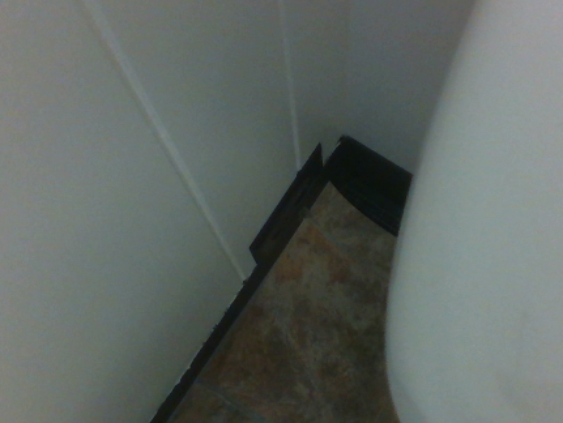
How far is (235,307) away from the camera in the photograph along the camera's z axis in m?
0.76

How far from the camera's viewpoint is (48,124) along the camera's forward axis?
295mm

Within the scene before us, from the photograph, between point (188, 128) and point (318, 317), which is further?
point (318, 317)

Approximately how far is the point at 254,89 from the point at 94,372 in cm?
20.0

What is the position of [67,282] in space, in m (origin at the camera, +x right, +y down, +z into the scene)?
(-0.103, 0.034, 0.381)

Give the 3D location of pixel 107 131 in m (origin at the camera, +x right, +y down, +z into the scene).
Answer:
(-0.074, -0.034, 0.338)

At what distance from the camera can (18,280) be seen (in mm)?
337

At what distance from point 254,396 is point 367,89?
331mm

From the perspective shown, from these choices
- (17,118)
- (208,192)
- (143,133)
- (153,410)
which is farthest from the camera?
(153,410)

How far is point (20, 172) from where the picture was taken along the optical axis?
295 millimetres

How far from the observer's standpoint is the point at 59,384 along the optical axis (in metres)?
0.45

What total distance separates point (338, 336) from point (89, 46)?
559mm

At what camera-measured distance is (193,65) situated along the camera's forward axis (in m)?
0.38

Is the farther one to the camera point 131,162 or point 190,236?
point 190,236

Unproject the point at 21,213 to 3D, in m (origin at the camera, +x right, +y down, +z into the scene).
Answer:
(-0.101, 0.001, 0.310)

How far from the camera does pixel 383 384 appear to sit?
2.598 ft

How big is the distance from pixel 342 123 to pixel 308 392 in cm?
27.1

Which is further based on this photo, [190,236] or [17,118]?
[190,236]

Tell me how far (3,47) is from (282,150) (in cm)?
36.1

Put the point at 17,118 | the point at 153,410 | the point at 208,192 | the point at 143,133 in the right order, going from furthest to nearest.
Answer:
the point at 153,410 → the point at 208,192 → the point at 143,133 → the point at 17,118

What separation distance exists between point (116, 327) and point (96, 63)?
0.22 meters

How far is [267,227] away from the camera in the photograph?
2.259 feet

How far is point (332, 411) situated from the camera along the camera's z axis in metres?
0.79
